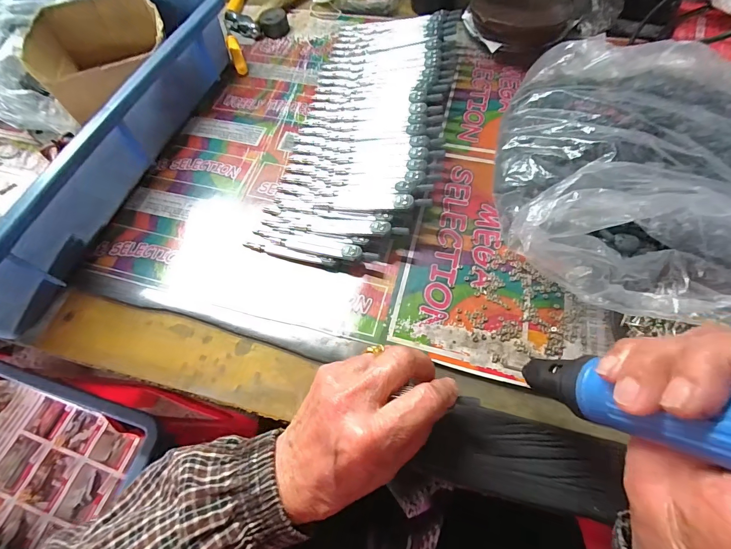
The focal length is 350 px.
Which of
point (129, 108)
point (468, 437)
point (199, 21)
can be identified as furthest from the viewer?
point (199, 21)

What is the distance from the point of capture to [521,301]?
0.29 m

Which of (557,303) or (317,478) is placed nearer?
(317,478)

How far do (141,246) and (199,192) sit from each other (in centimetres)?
7.9

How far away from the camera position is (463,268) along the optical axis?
312mm

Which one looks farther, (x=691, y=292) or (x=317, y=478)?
(x=691, y=292)

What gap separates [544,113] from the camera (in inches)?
13.50

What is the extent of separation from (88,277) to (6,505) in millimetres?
294

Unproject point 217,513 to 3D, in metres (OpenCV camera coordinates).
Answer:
(-0.082, 0.132, 0.192)

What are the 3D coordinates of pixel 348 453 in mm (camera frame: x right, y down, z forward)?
(-8, 90, 176)

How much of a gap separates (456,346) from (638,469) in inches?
5.23

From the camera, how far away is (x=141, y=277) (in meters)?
0.32

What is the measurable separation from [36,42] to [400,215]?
0.44 m

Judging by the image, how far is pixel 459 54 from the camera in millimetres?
453

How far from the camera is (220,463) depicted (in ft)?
0.71

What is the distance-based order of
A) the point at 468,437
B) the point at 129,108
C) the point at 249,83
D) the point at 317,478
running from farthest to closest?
the point at 249,83
the point at 129,108
the point at 468,437
the point at 317,478

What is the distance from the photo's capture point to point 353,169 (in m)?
0.34

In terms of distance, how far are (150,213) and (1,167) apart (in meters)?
0.19

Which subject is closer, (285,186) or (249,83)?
(285,186)

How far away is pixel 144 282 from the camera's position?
0.32 metres

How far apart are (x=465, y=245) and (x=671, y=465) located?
20.8 centimetres

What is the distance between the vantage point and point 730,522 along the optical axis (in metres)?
0.12

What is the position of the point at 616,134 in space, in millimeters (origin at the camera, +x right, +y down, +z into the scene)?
(214, -120, 298)
